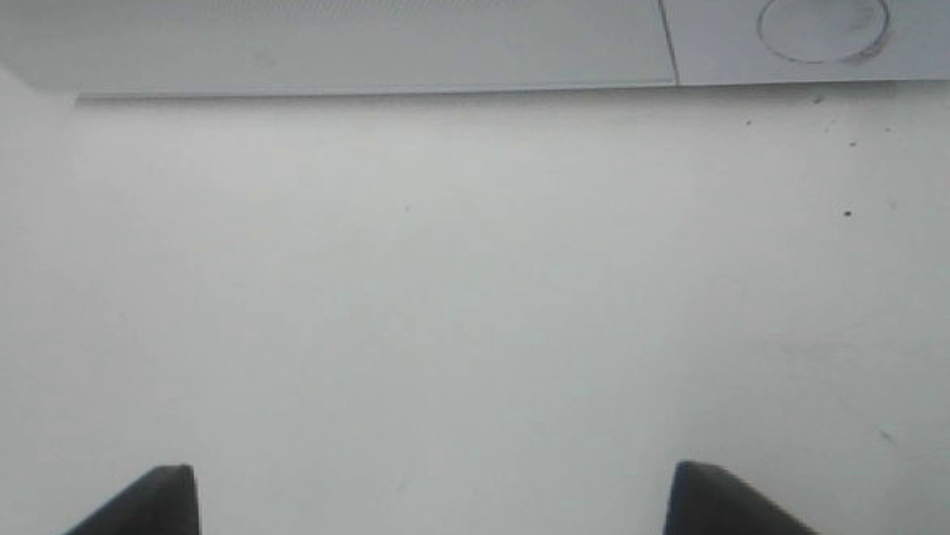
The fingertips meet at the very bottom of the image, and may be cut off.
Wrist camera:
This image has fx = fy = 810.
Before approaching the round button, how far must I move horizontally and vertically to be lined up (mm)? right: 126 millimetres, then up: 65 millimetres
Looking at this photo, what's the depth of the round button (mm)? 255 millimetres
